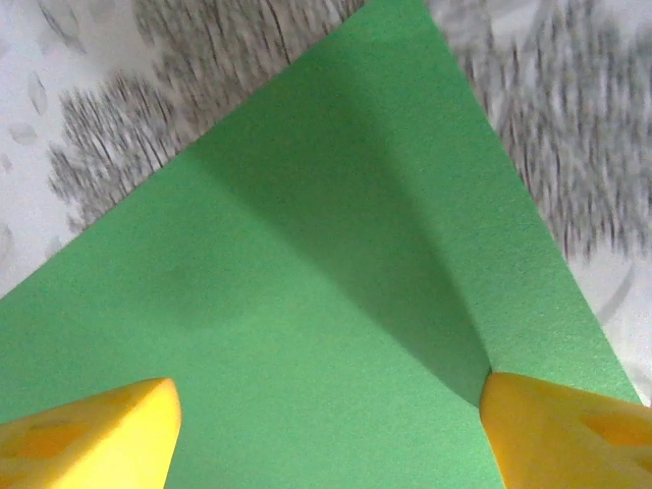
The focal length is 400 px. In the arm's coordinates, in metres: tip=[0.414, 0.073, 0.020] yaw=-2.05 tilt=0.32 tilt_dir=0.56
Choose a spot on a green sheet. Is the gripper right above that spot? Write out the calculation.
Green sheet: at (329, 269)
Going straight down, the gripper lands at: (341, 377)
Gap right in the image ≈ -0.003 m
Gap up in the image ≈ 0.029 m
Image right, in the arm's axes = (cos(yaw), sin(yaw)) = (cos(-2.05), sin(-2.05)) = (-0.461, -0.887)
Image up, in the arm's axes = (-sin(yaw), cos(yaw)) = (0.887, -0.461)
Move = gap right × image right + gap up × image up = -0.003 × (-0.461, -0.887) + 0.029 × (0.887, -0.461) = (0.027, -0.011) m
Goal = tip + move = (0.414, 0.073) + (0.027, -0.011) = (0.441, 0.062) m
Distance to move = √(0.027² + (-0.011)²) = 0.029 m
Lined up (within 0.02 m)? 0.029 ≥ 0.02, so no
